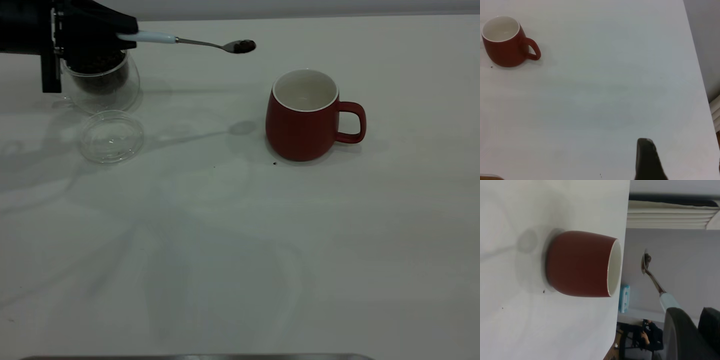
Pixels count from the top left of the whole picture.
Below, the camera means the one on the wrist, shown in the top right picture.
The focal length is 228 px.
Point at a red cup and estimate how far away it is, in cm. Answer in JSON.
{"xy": [504, 45], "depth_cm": 47.9}
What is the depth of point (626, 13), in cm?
66.9
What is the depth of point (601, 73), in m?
0.557
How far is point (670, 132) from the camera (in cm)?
49.2
